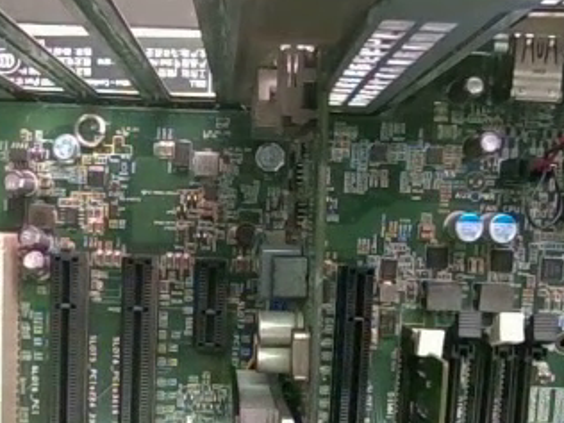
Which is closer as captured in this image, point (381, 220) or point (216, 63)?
point (216, 63)

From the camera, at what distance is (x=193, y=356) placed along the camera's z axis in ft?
0.660

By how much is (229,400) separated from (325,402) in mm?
28

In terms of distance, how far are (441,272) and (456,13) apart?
0.112 m

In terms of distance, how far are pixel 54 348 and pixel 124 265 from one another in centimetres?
3.2

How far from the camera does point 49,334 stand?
0.197 m

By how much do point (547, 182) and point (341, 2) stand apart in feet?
0.403

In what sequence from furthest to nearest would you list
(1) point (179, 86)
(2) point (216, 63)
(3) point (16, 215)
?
(3) point (16, 215)
(1) point (179, 86)
(2) point (216, 63)

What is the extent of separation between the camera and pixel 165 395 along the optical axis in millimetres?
201

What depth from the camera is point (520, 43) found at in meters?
0.188

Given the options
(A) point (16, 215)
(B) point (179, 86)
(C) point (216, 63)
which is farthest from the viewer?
(A) point (16, 215)

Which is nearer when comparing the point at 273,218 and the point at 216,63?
the point at 216,63

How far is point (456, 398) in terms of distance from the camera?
205 millimetres

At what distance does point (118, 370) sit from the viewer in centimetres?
20.0

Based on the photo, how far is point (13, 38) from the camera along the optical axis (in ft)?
0.442

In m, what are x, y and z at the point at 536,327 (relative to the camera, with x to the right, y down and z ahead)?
(0.068, 0.031, 0.190)

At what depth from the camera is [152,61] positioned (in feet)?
0.502

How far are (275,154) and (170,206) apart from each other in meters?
0.034

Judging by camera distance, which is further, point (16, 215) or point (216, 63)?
point (16, 215)

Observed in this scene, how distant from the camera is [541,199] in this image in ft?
0.679

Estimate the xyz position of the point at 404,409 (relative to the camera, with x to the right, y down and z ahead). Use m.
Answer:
(0.036, 0.058, 0.205)

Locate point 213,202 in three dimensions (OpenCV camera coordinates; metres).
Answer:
(-0.020, -0.002, 0.203)

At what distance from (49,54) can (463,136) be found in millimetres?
116
